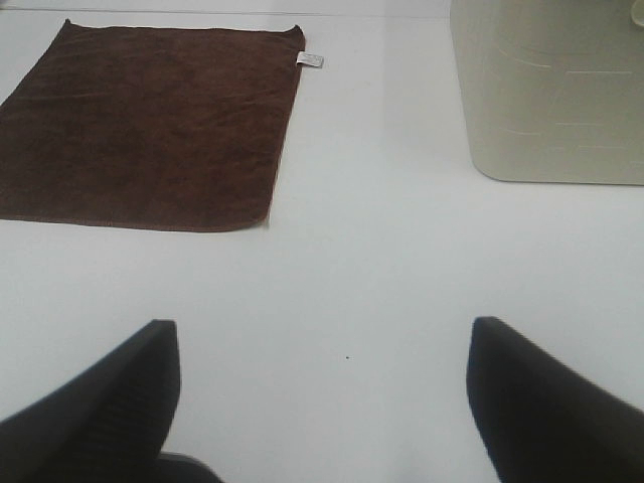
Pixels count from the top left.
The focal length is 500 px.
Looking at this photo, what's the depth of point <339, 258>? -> Approximately 0.424 meters.
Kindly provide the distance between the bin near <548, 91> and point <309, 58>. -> Approximately 0.306 meters.
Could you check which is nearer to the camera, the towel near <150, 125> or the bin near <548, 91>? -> The bin.
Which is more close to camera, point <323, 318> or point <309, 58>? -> Point <323, 318>.
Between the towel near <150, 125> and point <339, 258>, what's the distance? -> Approximately 0.262 meters.
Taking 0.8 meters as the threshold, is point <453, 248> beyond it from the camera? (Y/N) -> N.
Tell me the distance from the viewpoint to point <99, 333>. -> Approximately 0.386 meters.
